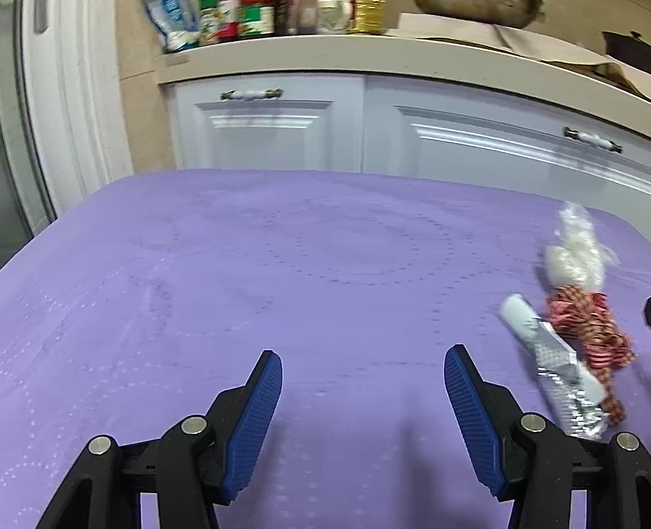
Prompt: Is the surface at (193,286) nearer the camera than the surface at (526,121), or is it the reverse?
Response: the surface at (193,286)

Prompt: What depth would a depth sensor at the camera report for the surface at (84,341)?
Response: 0.200m

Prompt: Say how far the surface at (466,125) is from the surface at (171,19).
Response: 0.606m

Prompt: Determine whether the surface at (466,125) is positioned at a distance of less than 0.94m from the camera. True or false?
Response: true

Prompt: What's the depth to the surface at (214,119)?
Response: 0.614m

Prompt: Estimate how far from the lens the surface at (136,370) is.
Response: 0.184m

